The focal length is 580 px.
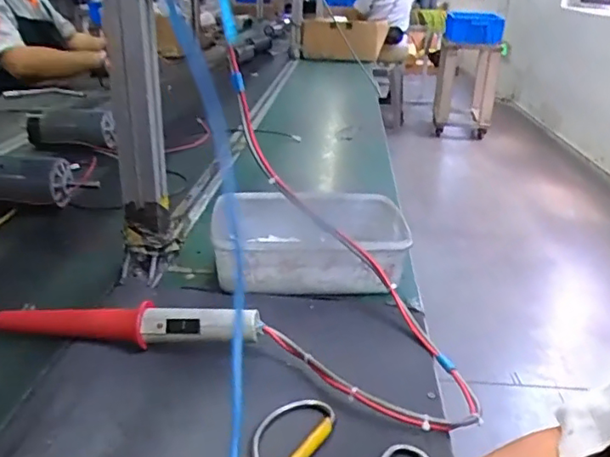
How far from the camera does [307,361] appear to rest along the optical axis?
1.662 ft

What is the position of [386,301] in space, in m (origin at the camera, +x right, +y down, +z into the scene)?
(0.091, 0.081, 0.640)

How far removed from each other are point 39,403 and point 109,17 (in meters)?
0.517

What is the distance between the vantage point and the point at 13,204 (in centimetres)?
87.8

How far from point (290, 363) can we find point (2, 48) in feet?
6.769

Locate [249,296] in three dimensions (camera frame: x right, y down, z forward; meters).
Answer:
(-0.060, 0.074, 0.622)

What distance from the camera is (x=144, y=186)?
25.72 inches

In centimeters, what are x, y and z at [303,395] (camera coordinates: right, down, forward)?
(-0.1, 13.9, 48.0)

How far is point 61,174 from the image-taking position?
0.881m

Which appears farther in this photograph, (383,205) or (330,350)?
(383,205)

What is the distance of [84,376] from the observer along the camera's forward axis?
0.502 metres

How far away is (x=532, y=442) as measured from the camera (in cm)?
35.1

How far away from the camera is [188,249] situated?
0.748m

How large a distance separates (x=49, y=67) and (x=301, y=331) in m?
2.058

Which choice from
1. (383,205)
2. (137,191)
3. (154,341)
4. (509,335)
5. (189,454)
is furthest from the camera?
(509,335)

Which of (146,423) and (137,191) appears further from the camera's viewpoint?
(137,191)

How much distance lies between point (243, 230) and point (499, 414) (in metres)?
1.084

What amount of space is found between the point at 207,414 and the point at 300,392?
7.8cm

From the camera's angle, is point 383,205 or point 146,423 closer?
point 146,423

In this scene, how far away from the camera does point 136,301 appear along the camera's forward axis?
63.9 centimetres

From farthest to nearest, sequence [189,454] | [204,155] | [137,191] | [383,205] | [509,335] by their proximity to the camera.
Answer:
[509,335]
[204,155]
[383,205]
[137,191]
[189,454]

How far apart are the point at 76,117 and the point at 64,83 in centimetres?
85.2

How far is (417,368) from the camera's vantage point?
20.65 inches
